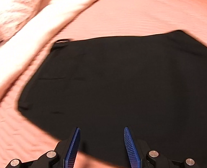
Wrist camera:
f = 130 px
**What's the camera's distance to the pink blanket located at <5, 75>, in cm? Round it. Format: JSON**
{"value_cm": 27}

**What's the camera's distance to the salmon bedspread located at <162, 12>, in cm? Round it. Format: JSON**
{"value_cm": 38}

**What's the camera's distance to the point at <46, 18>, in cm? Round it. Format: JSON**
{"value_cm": 45}

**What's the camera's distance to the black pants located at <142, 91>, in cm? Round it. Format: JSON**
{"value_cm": 19}

